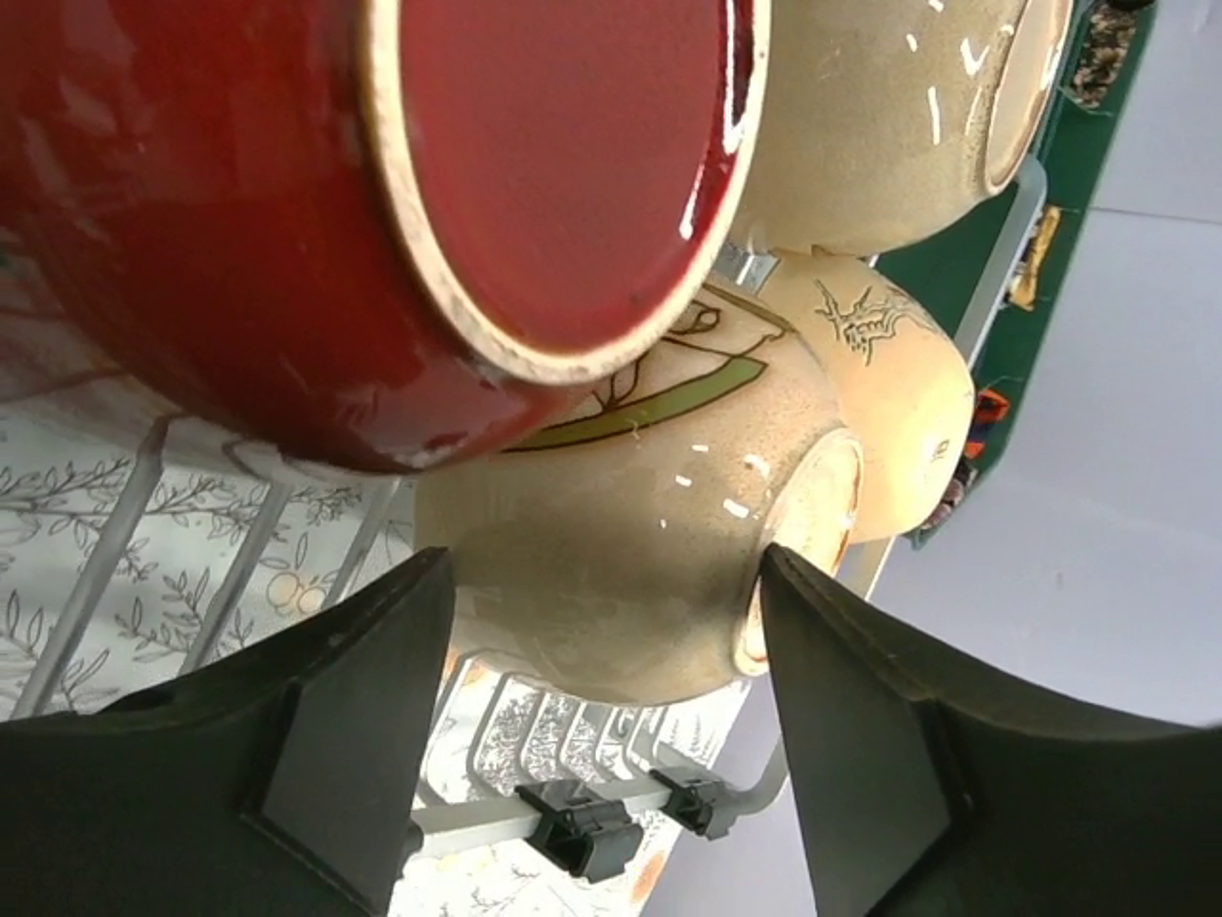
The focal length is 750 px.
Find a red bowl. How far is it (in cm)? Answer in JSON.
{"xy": [371, 230], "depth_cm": 5.7}
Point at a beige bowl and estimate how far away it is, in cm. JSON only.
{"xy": [608, 539], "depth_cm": 13.4}
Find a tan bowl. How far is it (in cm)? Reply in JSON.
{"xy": [902, 377], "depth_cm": 23.3}
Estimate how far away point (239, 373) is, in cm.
6.4
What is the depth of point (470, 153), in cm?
6.0
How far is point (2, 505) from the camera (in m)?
0.136
